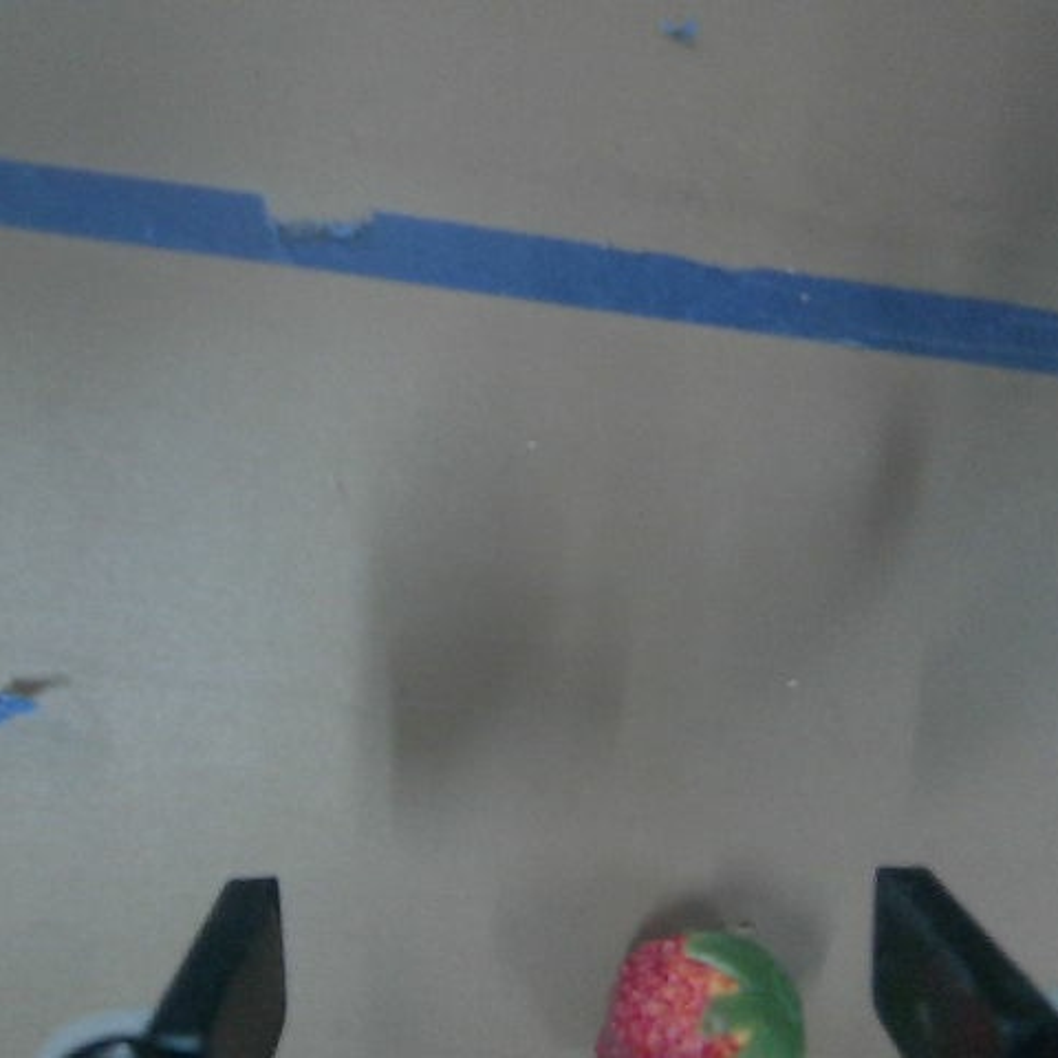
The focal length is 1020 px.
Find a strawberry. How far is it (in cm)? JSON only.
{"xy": [695, 992], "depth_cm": 16.2}
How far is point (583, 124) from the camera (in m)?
0.151
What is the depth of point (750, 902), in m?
0.182
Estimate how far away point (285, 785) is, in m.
0.174
